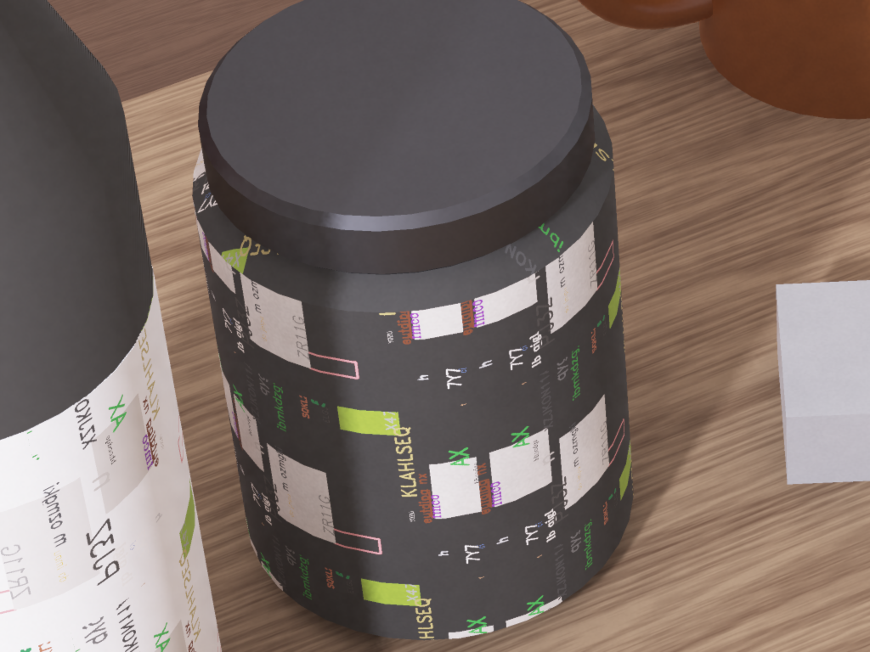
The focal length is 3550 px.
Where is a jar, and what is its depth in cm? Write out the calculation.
Location: (417, 310)
Opposite edges: (214, 329), (621, 304)
Size in pixels = √((621 - 214)² + (329 - 304)²) = 408 px
True size ≈ 8.3 cm
Depth = focal length · true size / size in pixels = 3550 · 8.3 / 408 = 72.2 cm
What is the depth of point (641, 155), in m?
0.871
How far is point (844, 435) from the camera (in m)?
0.774
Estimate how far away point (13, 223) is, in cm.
57.4
